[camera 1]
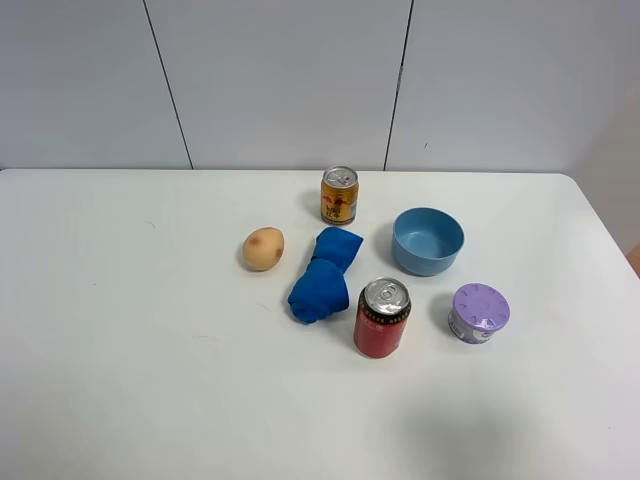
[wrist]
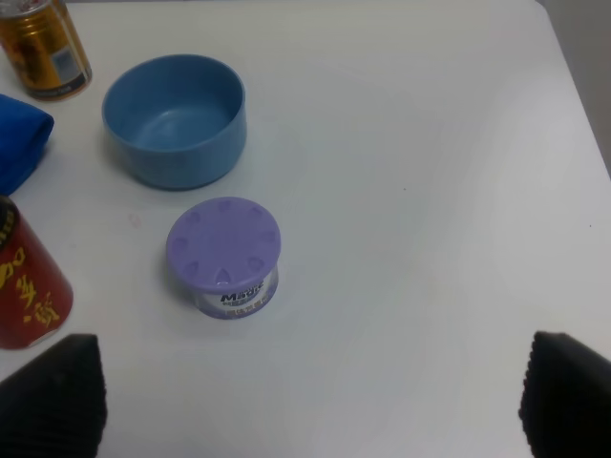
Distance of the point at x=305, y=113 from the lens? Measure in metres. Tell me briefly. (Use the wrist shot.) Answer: Looks like 0.556 m.
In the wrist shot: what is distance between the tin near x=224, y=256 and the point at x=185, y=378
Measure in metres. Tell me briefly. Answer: About 0.086 m apart.
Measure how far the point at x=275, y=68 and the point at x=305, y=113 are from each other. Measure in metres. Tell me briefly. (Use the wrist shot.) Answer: Close to 0.077 m.
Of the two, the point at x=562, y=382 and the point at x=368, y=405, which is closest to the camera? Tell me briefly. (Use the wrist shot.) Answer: Should be the point at x=562, y=382.
